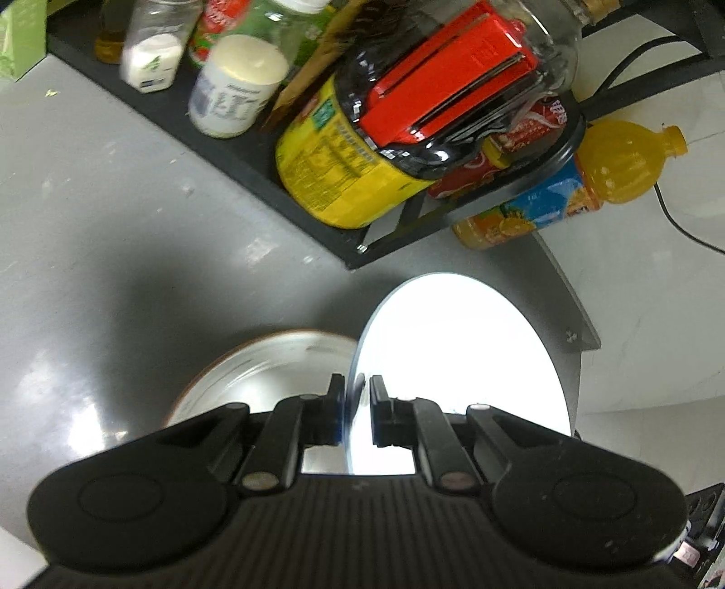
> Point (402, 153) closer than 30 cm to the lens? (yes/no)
yes
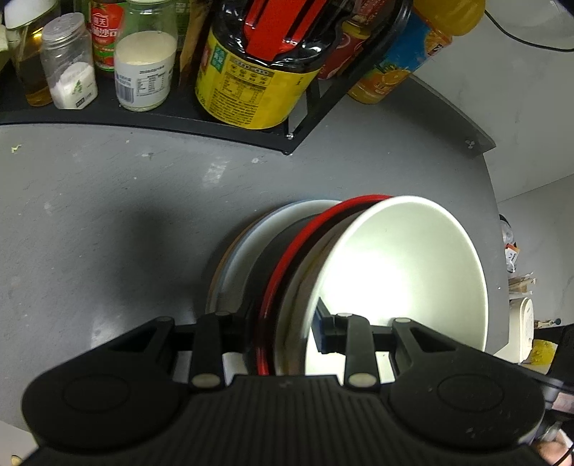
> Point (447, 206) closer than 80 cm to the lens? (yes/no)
yes
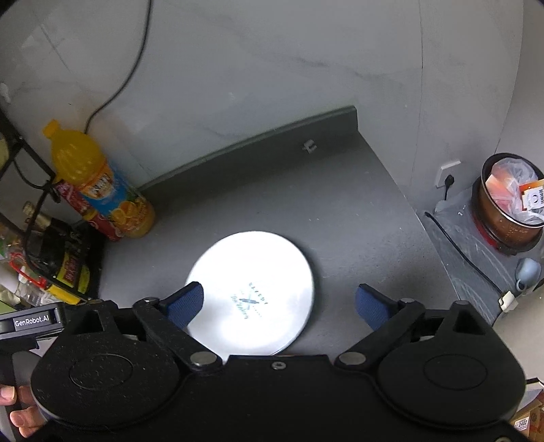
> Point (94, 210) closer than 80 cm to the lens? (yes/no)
yes
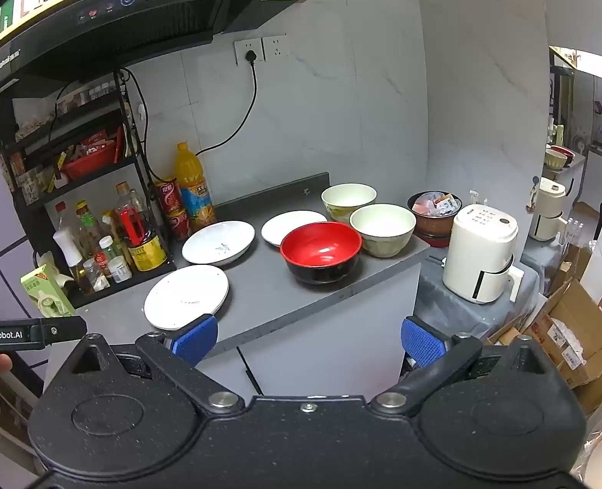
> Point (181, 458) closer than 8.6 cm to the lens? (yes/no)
yes
